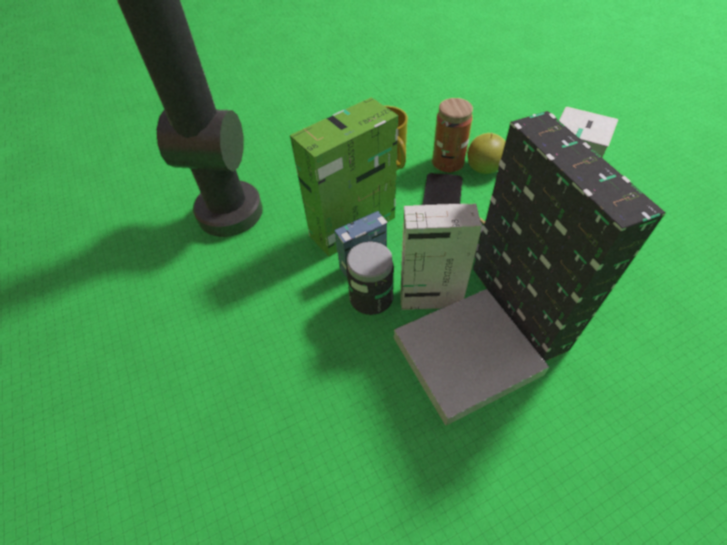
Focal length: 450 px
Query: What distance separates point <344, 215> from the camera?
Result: 28.3 in from the camera.
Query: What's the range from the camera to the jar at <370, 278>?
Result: 24.2 in from the camera.
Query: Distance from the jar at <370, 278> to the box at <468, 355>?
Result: Around 6.7 in.
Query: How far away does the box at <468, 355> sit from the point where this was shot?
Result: Maybe 24.3 in.
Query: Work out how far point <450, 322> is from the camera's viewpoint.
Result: Close to 25.6 in.
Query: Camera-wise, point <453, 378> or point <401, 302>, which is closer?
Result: I'd say point <453, 378>.
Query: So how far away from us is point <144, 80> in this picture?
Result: Depth: 44.8 in.
